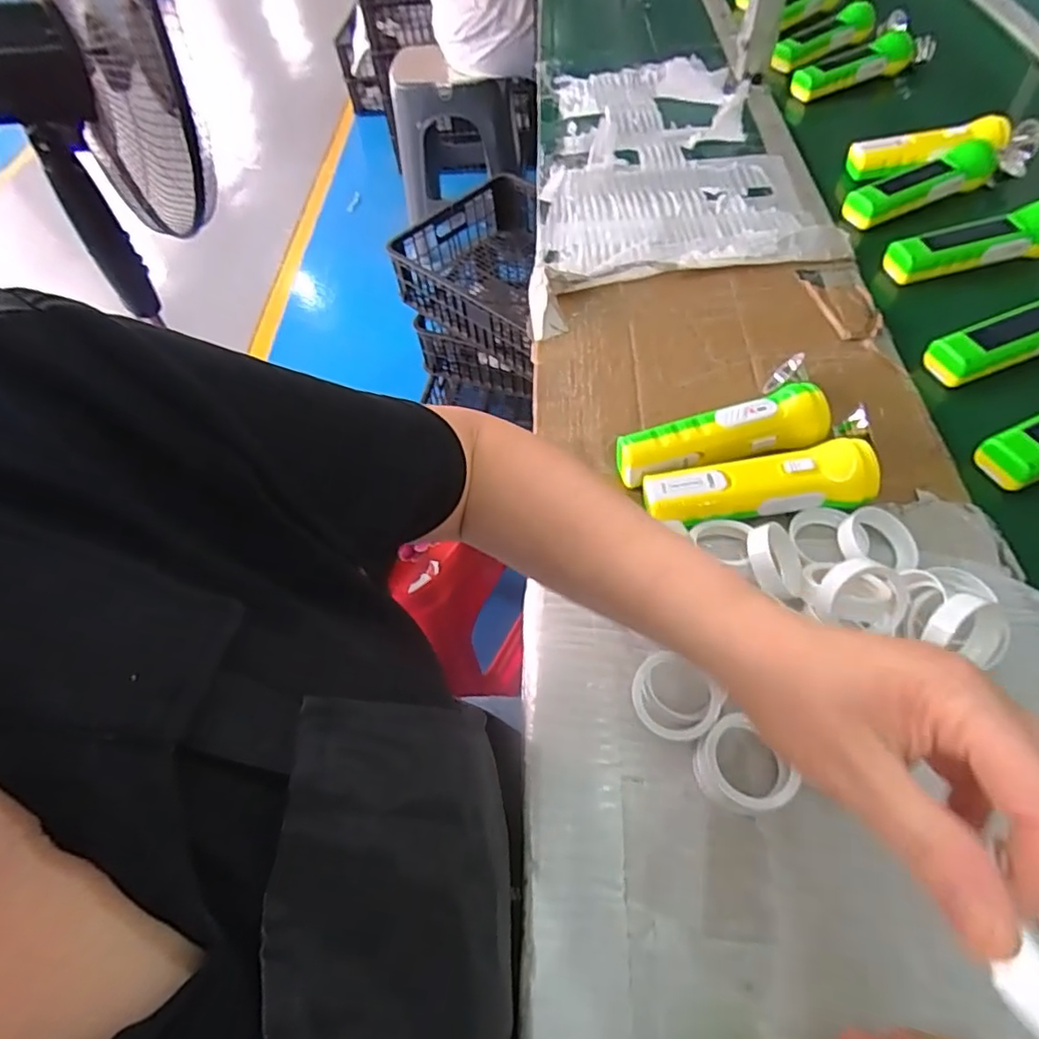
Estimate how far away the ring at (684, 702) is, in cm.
38.3
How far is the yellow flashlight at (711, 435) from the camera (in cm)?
48.0
